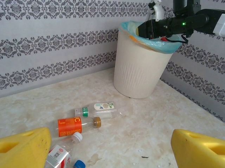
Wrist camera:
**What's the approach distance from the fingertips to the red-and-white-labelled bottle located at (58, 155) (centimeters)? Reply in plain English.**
17.8cm ahead.

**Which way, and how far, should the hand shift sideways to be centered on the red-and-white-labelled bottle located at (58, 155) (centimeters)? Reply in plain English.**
For the red-and-white-labelled bottle located at (58, 155): 14.2cm to the left.

